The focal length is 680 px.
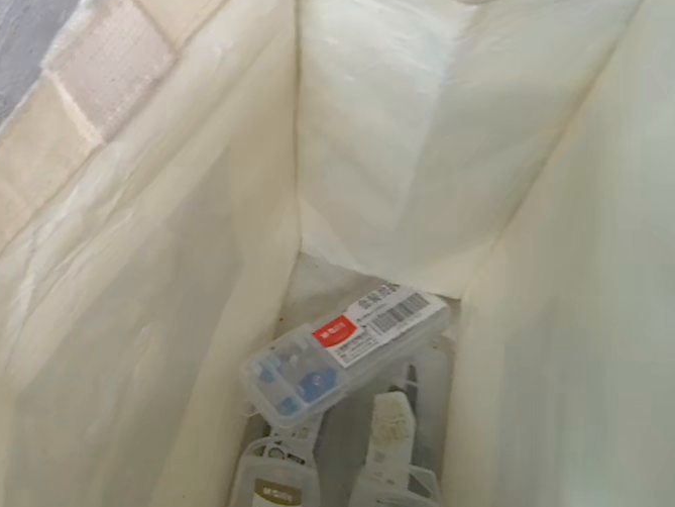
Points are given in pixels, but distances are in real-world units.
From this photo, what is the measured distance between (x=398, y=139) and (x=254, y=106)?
0.06m

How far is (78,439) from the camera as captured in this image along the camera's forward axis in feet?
0.92

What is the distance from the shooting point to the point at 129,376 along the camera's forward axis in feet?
1.03

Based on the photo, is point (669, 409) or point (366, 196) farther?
point (366, 196)

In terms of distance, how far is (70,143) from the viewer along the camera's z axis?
0.20 meters

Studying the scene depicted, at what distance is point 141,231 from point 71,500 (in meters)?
0.12

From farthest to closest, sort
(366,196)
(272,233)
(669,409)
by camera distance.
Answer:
(272,233), (366,196), (669,409)

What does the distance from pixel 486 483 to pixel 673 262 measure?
170mm

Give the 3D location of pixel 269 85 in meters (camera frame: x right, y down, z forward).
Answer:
(-0.029, -0.065, 0.284)

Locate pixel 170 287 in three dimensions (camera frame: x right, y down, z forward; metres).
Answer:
(-0.077, 0.016, 0.309)

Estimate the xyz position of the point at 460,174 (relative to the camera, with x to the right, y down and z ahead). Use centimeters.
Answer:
(4.9, -3.4, 33.4)

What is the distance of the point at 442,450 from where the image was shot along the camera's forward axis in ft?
1.38

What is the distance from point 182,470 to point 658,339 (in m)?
0.23

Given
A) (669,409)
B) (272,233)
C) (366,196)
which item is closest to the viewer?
(669,409)

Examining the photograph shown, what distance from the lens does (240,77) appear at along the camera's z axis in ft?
0.82

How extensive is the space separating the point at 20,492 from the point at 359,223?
0.711 feet

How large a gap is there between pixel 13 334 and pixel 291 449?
21.9 centimetres

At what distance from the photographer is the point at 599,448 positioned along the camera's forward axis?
253mm

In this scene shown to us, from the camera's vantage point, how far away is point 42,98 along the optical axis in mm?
186

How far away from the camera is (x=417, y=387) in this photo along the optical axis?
43.8 cm

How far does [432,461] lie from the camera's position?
417 millimetres

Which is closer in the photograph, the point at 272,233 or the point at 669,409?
the point at 669,409
